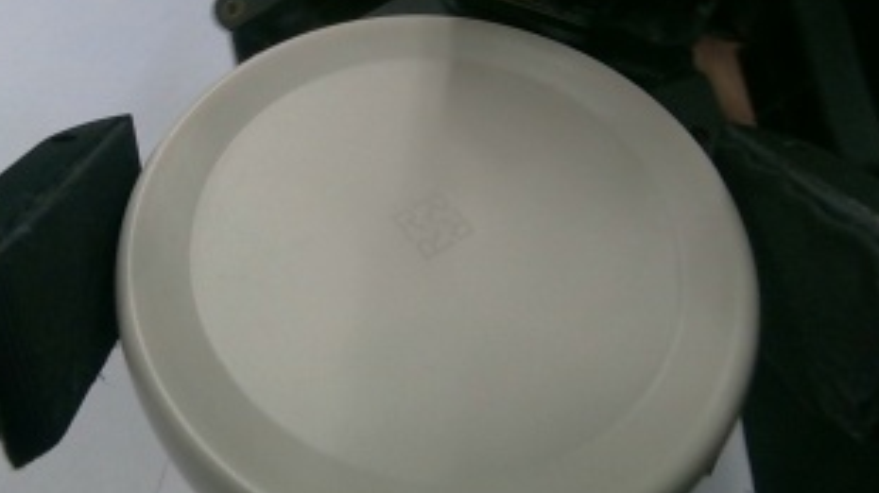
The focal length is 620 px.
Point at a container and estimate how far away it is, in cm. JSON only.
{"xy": [435, 279], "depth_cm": 7.7}
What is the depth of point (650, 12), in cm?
11.0
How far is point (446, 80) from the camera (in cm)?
9.3
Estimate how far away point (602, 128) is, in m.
0.089
